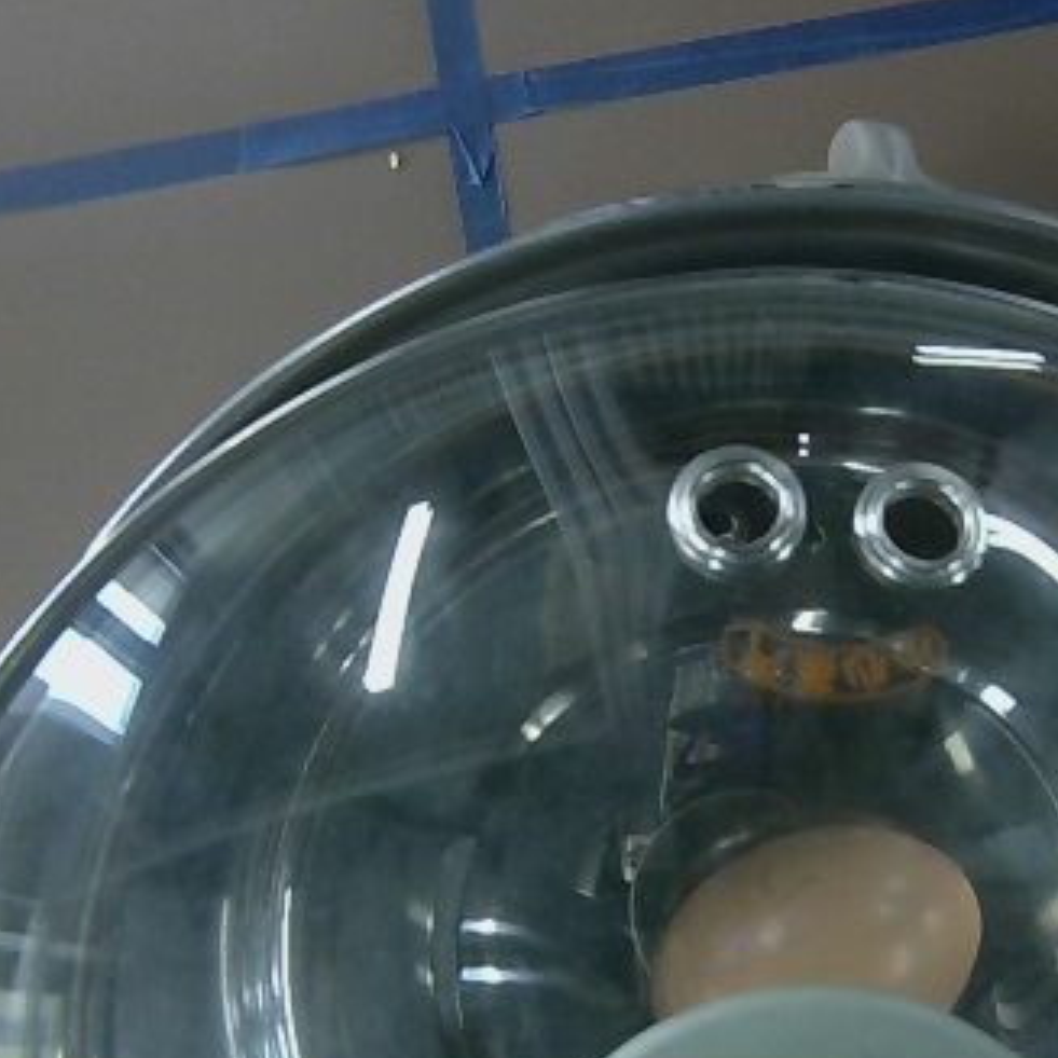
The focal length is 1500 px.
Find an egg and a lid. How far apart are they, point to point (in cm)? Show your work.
Egg: at (813, 917), depth ≈ 26.0 cm
Lid: at (312, 884), depth ≈ 23.2 cm
Difference across the image ≈ 8.0 cm
Depth difference = 26.0 - 23.2 = 2.8 cm
Total distance = √(difference across the image² + depth difference²) = √(8.0² + 2.8²) = 8.5 cm
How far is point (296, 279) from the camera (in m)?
0.325
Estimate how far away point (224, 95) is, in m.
0.324
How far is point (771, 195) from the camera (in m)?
0.188
